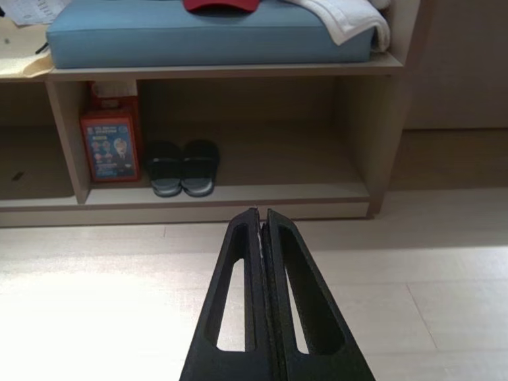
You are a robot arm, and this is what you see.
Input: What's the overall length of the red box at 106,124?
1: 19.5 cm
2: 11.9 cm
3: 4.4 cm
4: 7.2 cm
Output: 1
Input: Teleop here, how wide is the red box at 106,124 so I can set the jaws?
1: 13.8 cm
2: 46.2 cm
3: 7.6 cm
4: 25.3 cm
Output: 1
